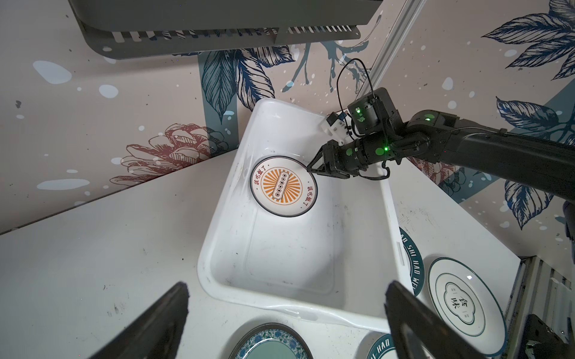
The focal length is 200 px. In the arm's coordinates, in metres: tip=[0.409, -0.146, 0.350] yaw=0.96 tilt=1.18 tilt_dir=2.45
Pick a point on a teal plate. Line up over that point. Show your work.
Teal plate: pixel (272, 340)
Spot straight below the gripper: (245, 340)
Error right in the image ≈ 0.046 m
Error up in the image ≈ 0.000 m
Image right, in the arm's axes = (cos(yaw), sin(yaw)) = (cos(0.96), sin(0.96)) = (0.574, 0.819)
Image up, in the arm's axes = (-sin(yaw), cos(yaw)) = (-0.819, 0.574)
Move = error right × image right + error up × image up = 0.046 × (0.574, 0.819) + 0.000 × (-0.819, 0.574) = (0.026, 0.038) m
New position = tip + move = (0.409, -0.146) + (0.026, 0.038) = (0.435, -0.108) m
Length of the move = √(0.026² + 0.038²) = 0.046 m
Lined up before the move (within 0.02 m)? 0.046 ≥ 0.02, so no
